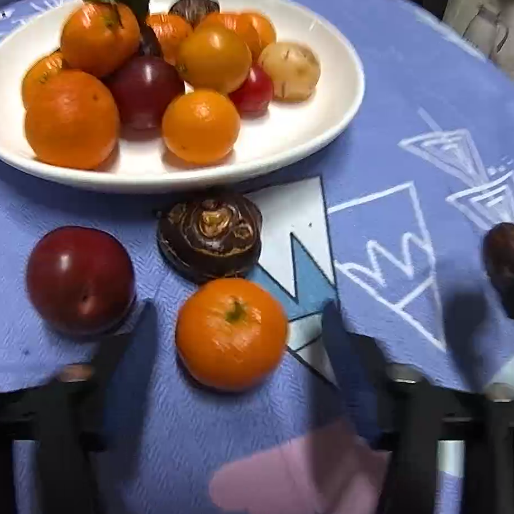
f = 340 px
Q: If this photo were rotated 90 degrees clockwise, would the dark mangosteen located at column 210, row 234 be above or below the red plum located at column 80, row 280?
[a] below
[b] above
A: a
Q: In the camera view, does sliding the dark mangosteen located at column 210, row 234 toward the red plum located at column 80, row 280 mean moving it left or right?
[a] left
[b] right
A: a
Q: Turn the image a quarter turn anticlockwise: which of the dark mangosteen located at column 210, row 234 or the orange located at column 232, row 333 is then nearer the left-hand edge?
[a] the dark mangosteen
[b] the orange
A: a
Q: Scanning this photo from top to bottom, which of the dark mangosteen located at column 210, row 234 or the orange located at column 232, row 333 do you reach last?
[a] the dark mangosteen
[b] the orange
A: b
